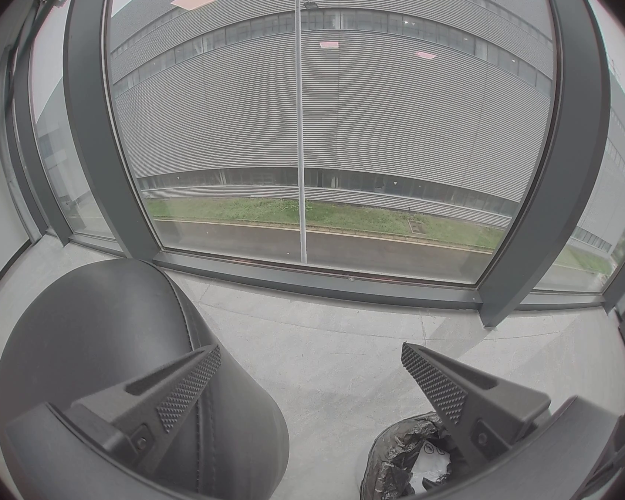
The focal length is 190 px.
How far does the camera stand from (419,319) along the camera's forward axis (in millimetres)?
567

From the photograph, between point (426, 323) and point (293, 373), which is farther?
point (426, 323)

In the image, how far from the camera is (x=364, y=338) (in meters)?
0.528

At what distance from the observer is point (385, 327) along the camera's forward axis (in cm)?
55.3

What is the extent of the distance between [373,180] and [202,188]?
52.1 cm

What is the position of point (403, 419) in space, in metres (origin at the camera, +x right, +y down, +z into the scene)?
(0.225, 0.415, 0.350)

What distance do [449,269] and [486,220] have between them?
0.209 m

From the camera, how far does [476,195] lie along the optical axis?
1.399 ft

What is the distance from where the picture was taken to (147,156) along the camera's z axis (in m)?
0.495

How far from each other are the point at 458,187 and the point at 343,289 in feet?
1.493

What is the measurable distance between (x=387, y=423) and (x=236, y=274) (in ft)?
2.109

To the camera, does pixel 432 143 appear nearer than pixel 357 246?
Yes

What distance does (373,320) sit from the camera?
574 mm

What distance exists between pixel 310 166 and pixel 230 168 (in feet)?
0.752

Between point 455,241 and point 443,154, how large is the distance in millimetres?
278

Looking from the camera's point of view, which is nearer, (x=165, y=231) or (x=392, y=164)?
(x=392, y=164)

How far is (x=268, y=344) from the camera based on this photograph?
20.21 inches

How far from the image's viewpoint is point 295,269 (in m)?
0.680

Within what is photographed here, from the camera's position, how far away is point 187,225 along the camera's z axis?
25.90 inches

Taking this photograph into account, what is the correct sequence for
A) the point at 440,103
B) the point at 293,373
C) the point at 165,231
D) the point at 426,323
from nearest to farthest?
the point at 440,103 < the point at 293,373 < the point at 426,323 < the point at 165,231

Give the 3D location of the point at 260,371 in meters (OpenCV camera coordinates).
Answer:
(-0.137, 0.326, 0.452)

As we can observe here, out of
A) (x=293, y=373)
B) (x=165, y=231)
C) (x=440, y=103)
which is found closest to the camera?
(x=440, y=103)

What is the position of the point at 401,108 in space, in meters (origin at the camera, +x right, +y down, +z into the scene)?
(0.199, -0.316, 0.349)
